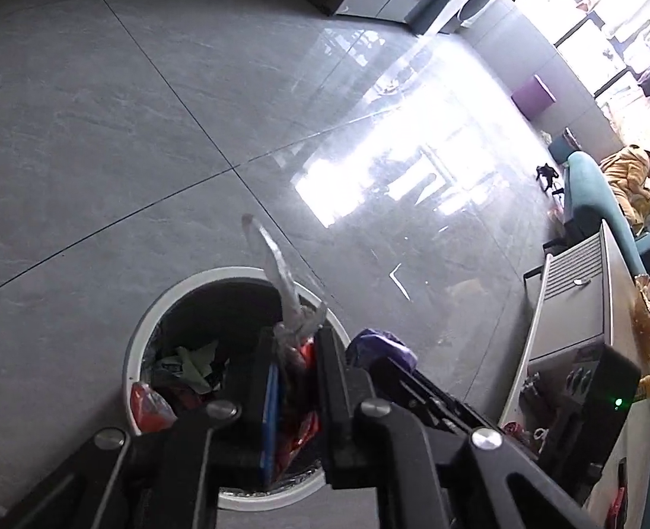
Need depth of pixel (65, 172) from the camera. -> 53.6cm
Which sits in front relative to the camera, pixel (475, 0) or pixel (137, 269)? -> Pixel (137, 269)
Camera distance of pixel (52, 170)? -> 52.0cm
What depth would a depth sensor at the camera report for pixel (196, 165)? -> 71.4cm
Distance between pixel (137, 269) and pixel (539, 67) please -> 380.2cm
Camera distance of pixel (539, 67)? -> 274.2cm
